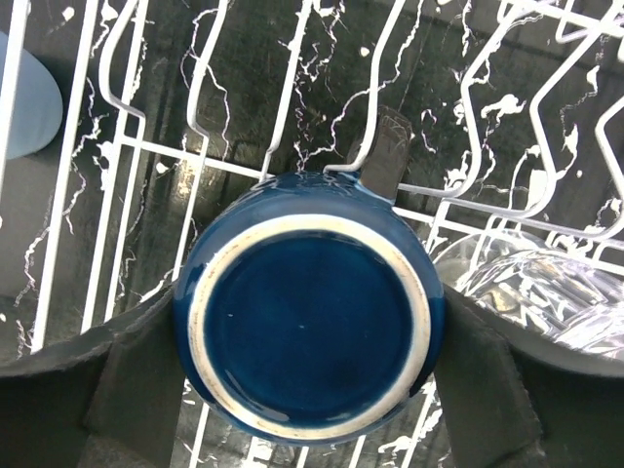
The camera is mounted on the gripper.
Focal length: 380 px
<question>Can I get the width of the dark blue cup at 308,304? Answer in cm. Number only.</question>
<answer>7.6</answer>
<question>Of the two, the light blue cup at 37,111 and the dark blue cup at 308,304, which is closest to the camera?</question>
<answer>dark blue cup</answer>
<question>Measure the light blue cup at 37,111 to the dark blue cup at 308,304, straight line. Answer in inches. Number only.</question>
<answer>6.6</answer>
